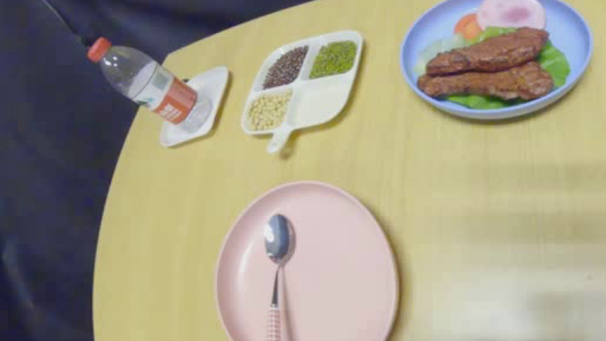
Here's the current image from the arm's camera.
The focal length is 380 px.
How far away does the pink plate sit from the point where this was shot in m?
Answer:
0.363 meters
